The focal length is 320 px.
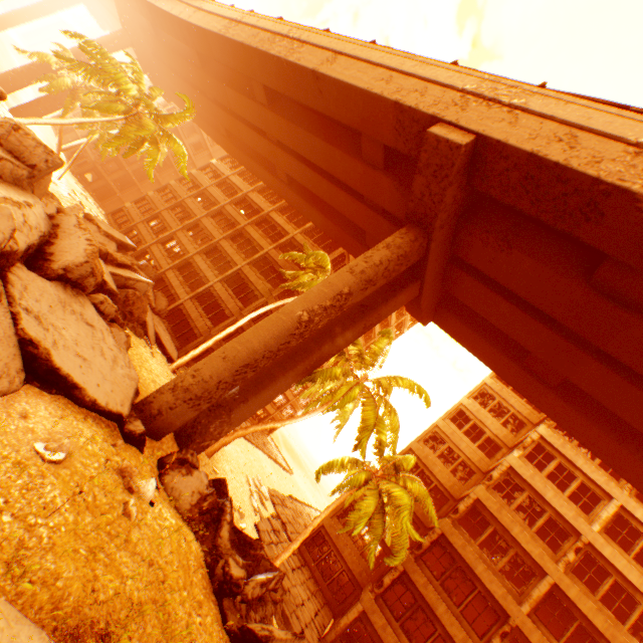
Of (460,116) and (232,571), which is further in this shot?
(460,116)

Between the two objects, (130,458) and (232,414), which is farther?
(232,414)

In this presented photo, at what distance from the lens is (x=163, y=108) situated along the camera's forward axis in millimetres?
51812

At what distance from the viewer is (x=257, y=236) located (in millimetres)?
32375

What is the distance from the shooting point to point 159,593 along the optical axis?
6500 millimetres

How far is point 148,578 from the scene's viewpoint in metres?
6.44

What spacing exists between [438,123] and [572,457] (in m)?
21.1

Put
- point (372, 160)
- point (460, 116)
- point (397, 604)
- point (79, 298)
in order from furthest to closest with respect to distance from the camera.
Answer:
point (397, 604) → point (372, 160) → point (460, 116) → point (79, 298)

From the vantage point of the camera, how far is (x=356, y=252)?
78.6 ft

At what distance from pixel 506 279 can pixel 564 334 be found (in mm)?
3082

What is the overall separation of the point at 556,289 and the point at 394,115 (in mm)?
9546

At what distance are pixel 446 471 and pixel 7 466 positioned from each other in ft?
87.2

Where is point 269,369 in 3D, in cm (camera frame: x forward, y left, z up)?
(1456, 234, -216)

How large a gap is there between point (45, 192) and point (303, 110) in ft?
51.3

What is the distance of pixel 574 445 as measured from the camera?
20.6 meters

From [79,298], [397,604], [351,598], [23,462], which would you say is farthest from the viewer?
[397,604]

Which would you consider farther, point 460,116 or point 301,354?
point 301,354

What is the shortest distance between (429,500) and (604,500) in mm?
13640

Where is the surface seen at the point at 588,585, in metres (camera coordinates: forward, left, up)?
(21.55, -17.88, -17.68)

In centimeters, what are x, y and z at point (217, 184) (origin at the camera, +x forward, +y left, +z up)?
(3909, 1264, 1668)

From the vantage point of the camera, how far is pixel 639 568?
17031mm

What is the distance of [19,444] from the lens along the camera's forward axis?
6027 mm

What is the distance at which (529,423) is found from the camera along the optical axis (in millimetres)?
26266
